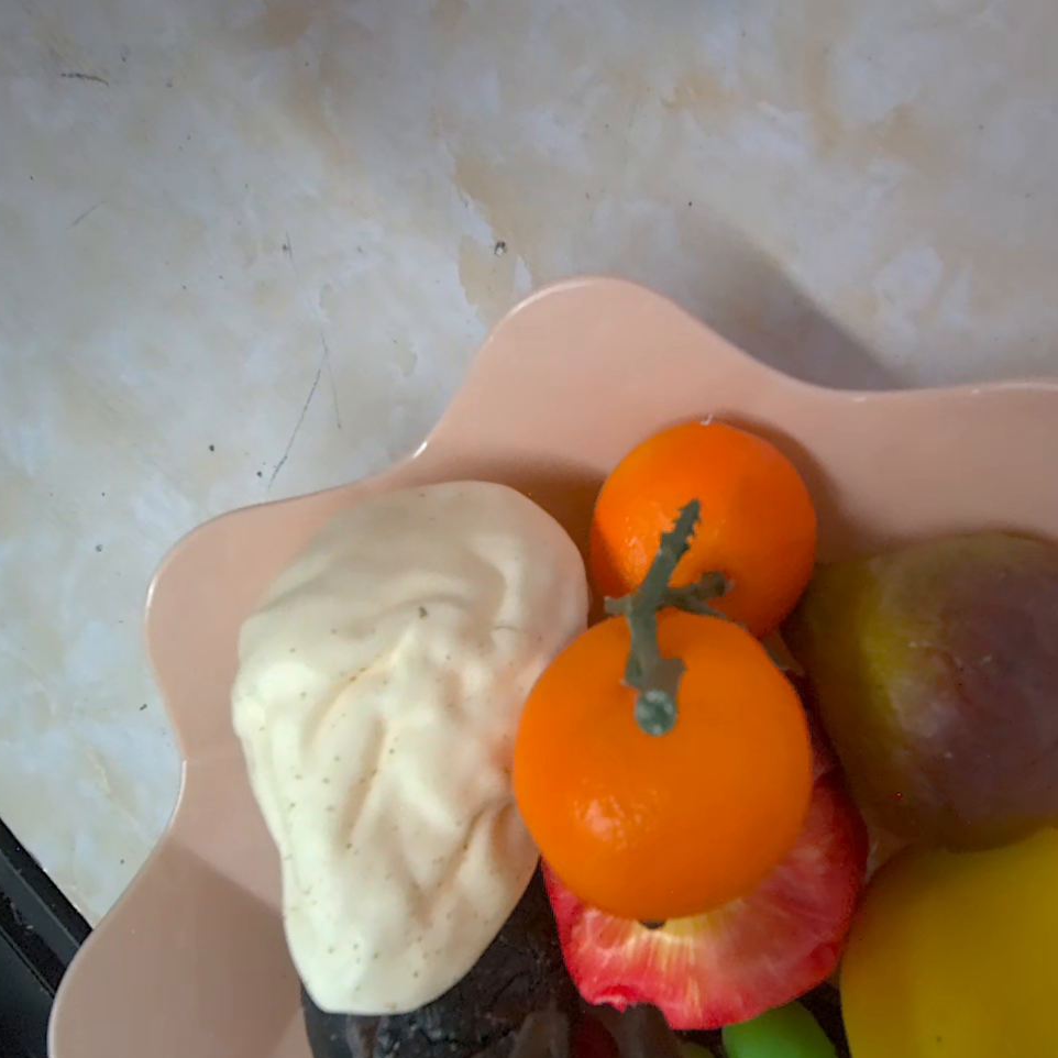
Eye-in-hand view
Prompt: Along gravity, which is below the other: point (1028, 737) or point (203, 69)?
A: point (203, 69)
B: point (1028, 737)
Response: A: point (203, 69)

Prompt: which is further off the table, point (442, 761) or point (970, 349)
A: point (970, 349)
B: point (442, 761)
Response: B: point (442, 761)

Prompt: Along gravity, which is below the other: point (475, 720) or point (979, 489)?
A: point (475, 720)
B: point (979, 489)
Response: B: point (979, 489)

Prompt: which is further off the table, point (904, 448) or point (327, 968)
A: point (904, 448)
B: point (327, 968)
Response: B: point (327, 968)

